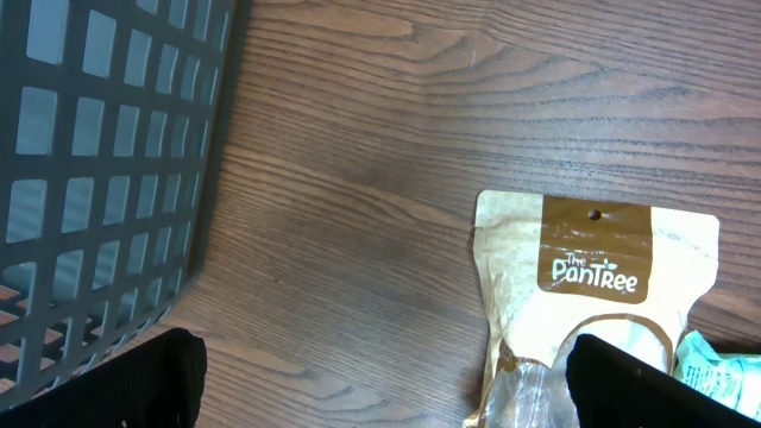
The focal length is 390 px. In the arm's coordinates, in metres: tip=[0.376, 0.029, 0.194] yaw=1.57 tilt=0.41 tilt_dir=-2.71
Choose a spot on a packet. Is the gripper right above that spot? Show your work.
Packet: pixel (598, 268)
Where the gripper would land: (429, 238)
Gap right in the image ≈ 0.110 m
Gap up in the image ≈ -0.012 m
Image right, in the arm's axes = (cos(yaw), sin(yaw)) = (cos(1.57), sin(1.57)) = (0.001, 1.000)
Image up, in the arm's axes = (-sin(yaw), cos(yaw)) = (-1.000, 0.001)
Move = gap right × image right + gap up × image up = 0.110 × (0.001, 1.000) + (-0.012) × (-1.000, 0.001) = (0.012, 0.110) m
Target = tip + move = (0.376, 0.029) + (0.012, 0.110) = (0.388, 0.139) m
Distance to move = √(0.012² + 0.110²) = 0.111 m
Lined up (within 0.02 m)? 0.111 ≥ 0.02, so no
